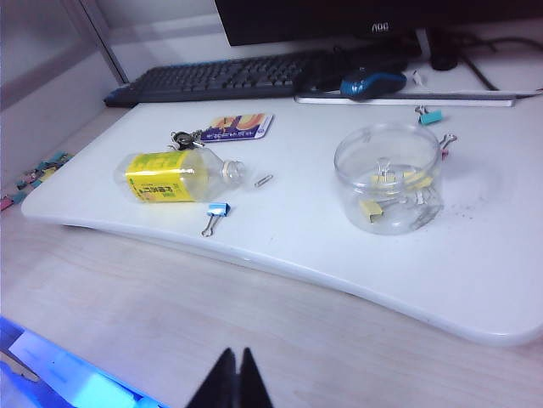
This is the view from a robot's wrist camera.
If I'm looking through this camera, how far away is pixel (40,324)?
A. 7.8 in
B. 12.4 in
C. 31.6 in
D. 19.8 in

D

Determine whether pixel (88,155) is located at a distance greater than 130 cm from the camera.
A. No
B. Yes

A

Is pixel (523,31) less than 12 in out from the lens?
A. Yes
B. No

B

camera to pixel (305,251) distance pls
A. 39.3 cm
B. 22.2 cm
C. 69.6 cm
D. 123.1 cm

A

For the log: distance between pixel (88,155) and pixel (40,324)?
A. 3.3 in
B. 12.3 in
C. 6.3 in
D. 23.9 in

B

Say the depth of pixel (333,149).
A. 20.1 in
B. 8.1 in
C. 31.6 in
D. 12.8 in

A

